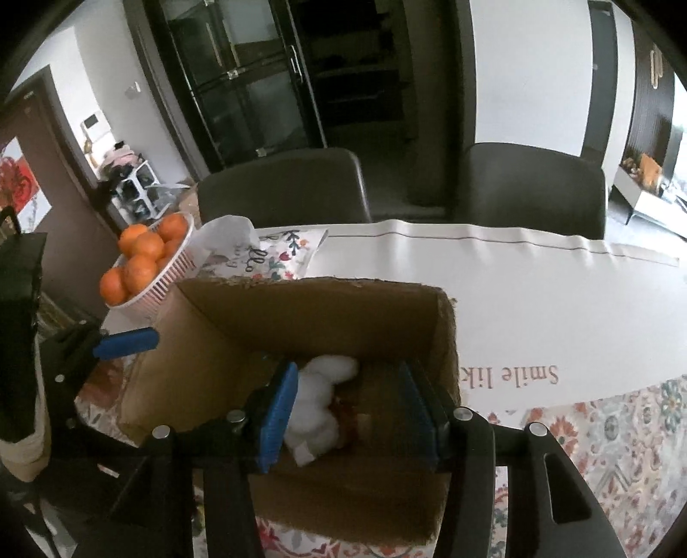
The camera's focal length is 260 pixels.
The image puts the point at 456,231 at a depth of 391 mm.
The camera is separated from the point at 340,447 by 219 mm.
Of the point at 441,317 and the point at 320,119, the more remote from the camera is the point at 320,119.
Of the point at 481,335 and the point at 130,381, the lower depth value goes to the point at 130,381.
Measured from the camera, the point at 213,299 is 220 mm away.
